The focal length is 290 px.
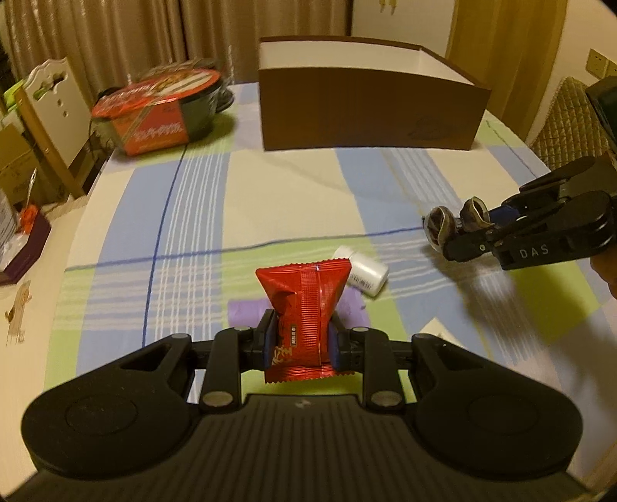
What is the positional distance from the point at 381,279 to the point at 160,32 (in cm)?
148.2

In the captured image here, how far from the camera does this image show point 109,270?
25.2 cm

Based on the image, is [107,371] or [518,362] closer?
[107,371]

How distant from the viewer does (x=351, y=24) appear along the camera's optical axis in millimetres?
1086

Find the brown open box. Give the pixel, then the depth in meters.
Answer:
(370,100), 0.330 meters

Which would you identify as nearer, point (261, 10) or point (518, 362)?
point (518, 362)

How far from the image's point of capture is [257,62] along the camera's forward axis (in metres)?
1.260

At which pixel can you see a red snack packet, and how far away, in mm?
(305, 305), 139 mm

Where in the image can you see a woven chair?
(571, 120)

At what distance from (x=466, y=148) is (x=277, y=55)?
1.267 ft

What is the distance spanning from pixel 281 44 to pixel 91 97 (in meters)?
1.292

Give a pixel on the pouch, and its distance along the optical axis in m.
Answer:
(445,226), 0.212 m

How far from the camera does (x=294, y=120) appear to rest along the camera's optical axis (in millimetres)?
345

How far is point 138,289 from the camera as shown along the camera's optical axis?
24.1cm

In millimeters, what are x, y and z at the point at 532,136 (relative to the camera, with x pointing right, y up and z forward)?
(855, 407, 752)

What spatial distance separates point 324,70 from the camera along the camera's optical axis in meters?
0.293

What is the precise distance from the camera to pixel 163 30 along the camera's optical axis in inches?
37.40

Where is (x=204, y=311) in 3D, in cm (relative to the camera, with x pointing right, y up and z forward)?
(-8.3, -5.5, 23.1)

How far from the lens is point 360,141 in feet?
1.255

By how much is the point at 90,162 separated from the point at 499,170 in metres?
1.316

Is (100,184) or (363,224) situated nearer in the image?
(363,224)
